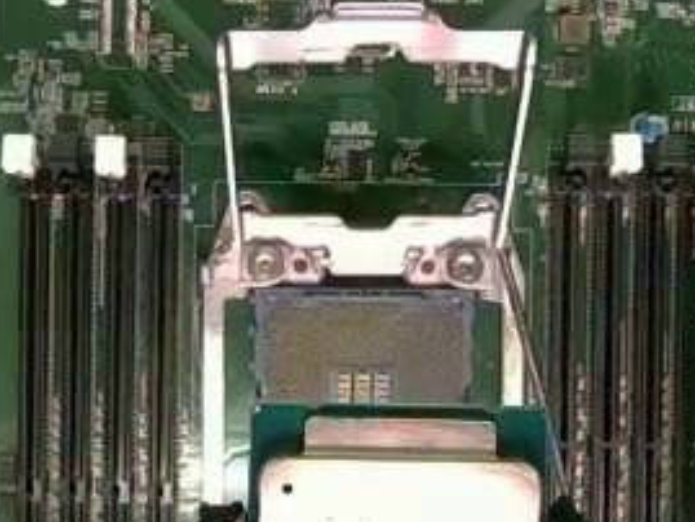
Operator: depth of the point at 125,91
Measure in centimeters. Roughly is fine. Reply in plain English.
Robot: The distance between the lens and the point at 125,91 is 24 cm.
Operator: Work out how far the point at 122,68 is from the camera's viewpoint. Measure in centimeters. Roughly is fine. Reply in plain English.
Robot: The photo places the point at 122,68 at a depth of 24 cm.
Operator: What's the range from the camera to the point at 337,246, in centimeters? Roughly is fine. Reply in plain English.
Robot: The point at 337,246 lies at roughly 24 cm from the camera.
